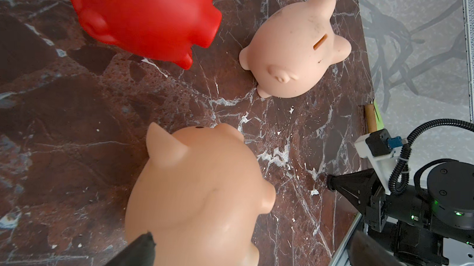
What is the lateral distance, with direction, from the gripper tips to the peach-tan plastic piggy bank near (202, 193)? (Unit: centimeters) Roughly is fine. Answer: It's 3 cm to the left.
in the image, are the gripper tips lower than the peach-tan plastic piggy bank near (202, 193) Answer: Yes.
